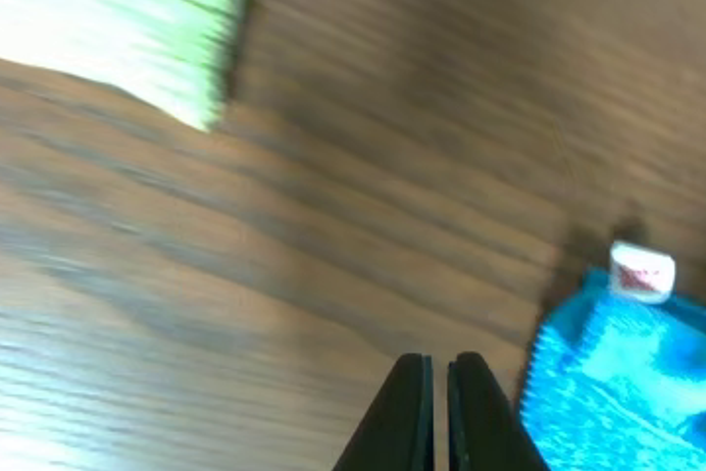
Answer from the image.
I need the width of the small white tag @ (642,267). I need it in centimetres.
2.1 centimetres
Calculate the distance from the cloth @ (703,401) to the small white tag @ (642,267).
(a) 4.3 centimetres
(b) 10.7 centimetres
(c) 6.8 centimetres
(a)
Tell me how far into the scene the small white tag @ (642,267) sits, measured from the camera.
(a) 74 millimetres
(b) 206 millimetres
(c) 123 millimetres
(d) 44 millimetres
(b)
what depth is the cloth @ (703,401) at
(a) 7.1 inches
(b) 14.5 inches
(a)
